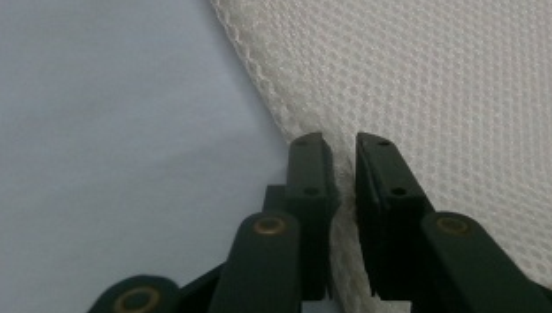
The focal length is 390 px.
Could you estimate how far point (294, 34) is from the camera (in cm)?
11.3

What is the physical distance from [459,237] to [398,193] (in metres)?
0.01

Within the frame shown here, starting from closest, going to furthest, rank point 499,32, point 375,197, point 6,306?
point 375,197, point 6,306, point 499,32

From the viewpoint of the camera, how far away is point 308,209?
2.90 inches

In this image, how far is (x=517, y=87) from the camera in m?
0.14

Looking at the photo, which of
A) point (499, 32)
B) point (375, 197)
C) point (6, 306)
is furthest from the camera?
point (499, 32)

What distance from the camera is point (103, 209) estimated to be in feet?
0.36

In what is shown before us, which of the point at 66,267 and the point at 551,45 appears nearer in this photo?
the point at 66,267

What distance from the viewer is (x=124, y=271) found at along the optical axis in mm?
106

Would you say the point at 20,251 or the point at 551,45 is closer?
the point at 20,251

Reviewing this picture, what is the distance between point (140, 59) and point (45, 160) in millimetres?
39

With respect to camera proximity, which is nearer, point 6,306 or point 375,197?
point 375,197

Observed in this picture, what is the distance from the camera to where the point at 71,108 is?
0.371 feet

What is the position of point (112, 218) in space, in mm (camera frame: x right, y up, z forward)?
(-44, -17, 109)

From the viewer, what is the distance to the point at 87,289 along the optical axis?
0.10m

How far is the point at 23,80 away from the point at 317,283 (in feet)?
0.32

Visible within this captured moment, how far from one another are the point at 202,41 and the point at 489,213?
105 mm

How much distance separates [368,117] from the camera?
0.11m

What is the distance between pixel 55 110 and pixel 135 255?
0.154 feet

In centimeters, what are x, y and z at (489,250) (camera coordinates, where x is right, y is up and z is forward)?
(3.4, -1.5, 6.0)

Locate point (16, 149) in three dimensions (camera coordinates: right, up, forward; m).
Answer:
(-0.070, 0.002, 0.108)

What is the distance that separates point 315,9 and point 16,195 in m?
0.10

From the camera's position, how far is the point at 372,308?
0.09 metres
